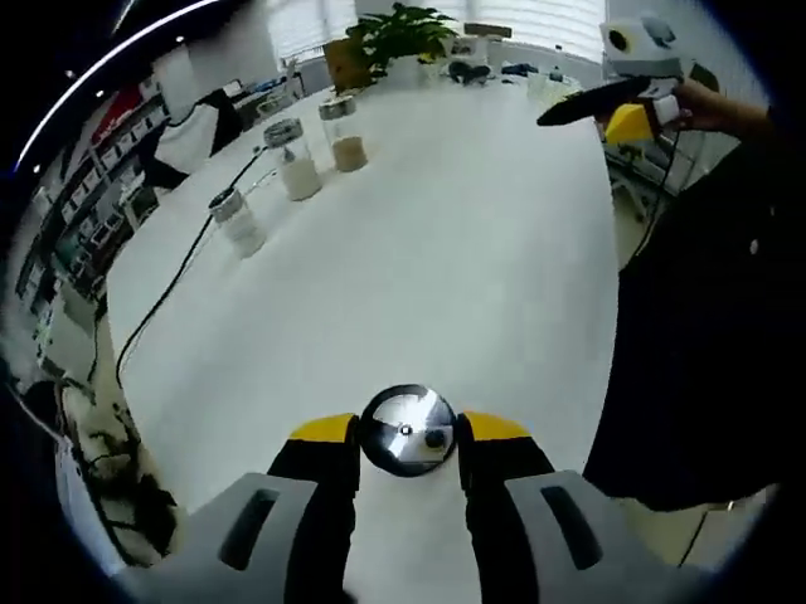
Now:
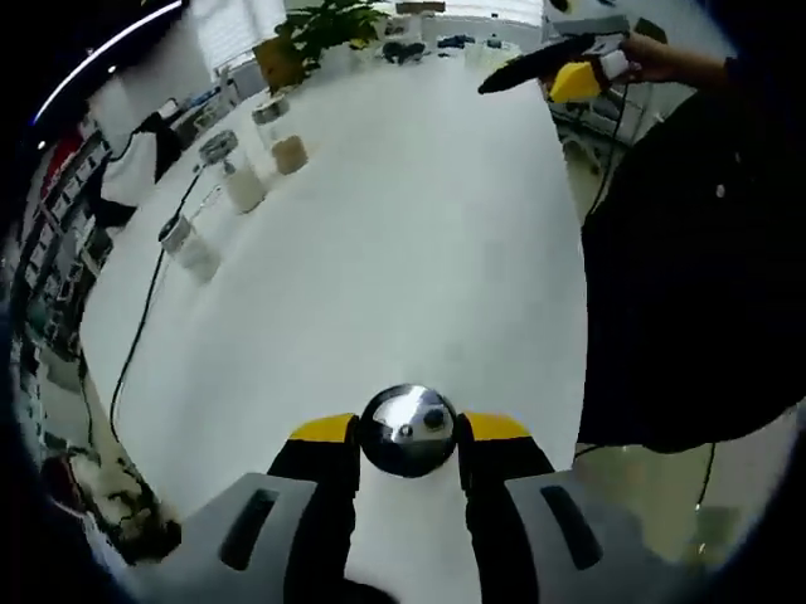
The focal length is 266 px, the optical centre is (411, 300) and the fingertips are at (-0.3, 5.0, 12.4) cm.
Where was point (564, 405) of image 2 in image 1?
[579, 425]
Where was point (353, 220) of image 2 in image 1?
[401, 228]
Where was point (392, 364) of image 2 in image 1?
[409, 369]
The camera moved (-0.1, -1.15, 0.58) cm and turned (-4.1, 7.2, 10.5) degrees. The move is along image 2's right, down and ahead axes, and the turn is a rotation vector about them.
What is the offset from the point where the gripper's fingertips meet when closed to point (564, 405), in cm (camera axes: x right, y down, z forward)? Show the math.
In image 1: (579, 425)
Lens distortion: too large to triangulate
Depth ≈ 17.7 cm
Right of the camera ≈ 12.4 cm
Down from the camera ≈ 8.5 cm
From the fingertips = (right, down, depth) − fingertips = (12.4, 8.5, 17.7) − (-0.3, 5.0, 12.4) = (12.7, 3.5, 5.3) cm
If I closed now, would that point be between the fingertips? no
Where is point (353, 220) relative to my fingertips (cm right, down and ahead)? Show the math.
In image 1: (401, 228)
Lens distortion: too large to triangulate
Depth ≈ 28.4 cm
Right of the camera ≈ -6.6 cm
Down from the camera ≈ -9.0 cm
From the fingertips = (right, down, depth) − fingertips = (-6.6, -9.0, 28.4) − (-0.3, 5.0, 12.4) = (-6.3, -14.0, 16.0) cm
If I closed now, would that point be between the fingertips? no
